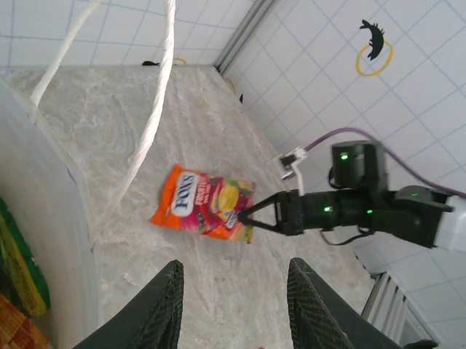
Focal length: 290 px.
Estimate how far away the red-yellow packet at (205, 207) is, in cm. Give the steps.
Real size ≈ 10.4 cm
Edge pixels: (200, 233), (213, 175)
Size in pixels = √((213 − 200)² + (233 − 175)²) = 59 px
Distance from the camera = focal length × real size ÷ size in pixels = 290 × 10.4 ÷ 59 = 51.1 cm
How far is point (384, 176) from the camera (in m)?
0.403
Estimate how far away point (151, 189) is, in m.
0.474
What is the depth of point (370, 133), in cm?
66.8
